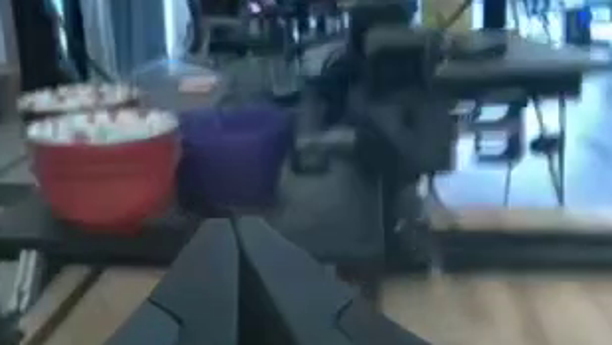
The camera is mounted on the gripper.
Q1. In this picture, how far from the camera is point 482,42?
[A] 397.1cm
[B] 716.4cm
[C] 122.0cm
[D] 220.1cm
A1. [C] 122.0cm

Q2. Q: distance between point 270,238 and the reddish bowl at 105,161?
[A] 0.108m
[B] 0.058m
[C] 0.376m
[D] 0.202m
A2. [C] 0.376m

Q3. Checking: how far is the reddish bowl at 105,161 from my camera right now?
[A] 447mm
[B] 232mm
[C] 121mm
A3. [A] 447mm

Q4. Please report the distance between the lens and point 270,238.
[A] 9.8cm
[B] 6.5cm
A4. [A] 9.8cm

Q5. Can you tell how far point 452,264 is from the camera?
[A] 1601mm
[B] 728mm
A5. [B] 728mm

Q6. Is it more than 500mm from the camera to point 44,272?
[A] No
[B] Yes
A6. [B] Yes

